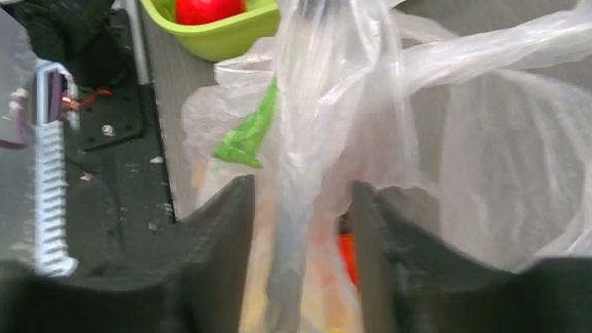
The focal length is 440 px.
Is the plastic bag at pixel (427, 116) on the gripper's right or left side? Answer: Right.
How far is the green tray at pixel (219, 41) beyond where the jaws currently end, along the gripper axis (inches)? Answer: 11.0 in.
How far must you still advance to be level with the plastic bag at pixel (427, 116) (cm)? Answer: 21.5 cm.
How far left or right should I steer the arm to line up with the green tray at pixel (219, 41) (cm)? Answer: Left: 8.7 cm.
